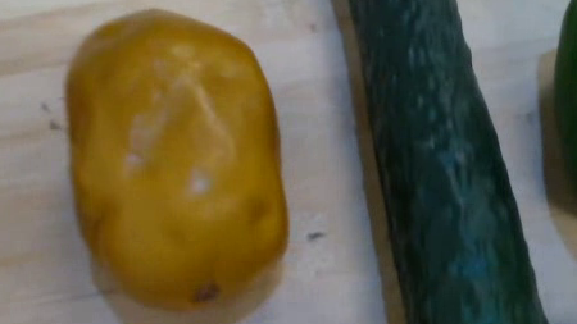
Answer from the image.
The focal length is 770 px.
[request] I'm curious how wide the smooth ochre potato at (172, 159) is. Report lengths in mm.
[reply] 55 mm
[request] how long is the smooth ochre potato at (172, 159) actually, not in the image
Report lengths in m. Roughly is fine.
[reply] 0.09 m
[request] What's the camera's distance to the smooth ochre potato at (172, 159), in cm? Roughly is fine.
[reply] 20 cm
